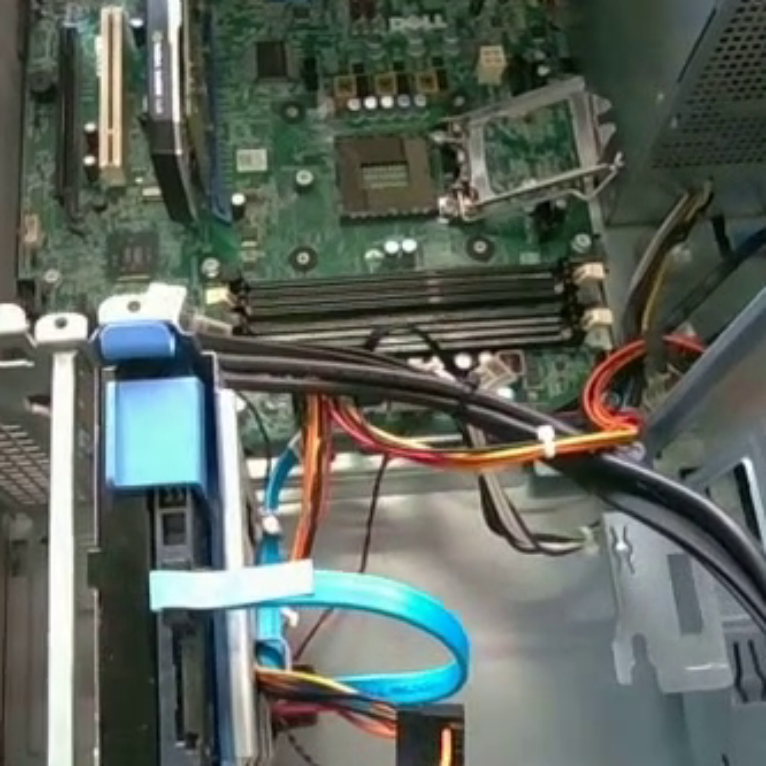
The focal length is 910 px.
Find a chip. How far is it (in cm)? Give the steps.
Position in the image: (387, 180)
Edges: (339, 178), (433, 178)
Apparent size = 433 - 339 = 94 px
Real size ≈ 4.1 cm
Depth = focal length × real size / apparent size = 910 × 4.1 / 94 = 39.7 cm
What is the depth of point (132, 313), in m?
0.22
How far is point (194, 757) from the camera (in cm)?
19.5
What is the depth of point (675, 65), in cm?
31.3
